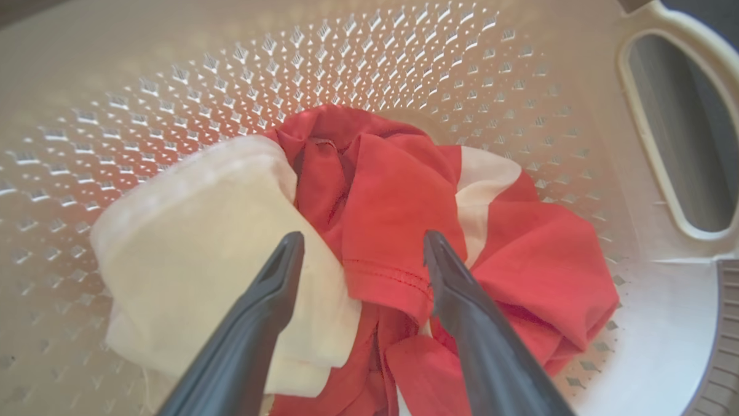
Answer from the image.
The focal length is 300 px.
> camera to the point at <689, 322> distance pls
12.8cm
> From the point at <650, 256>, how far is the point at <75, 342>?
28.7cm
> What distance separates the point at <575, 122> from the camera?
14.8cm
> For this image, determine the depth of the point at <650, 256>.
13.9cm
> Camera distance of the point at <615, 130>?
13.6cm
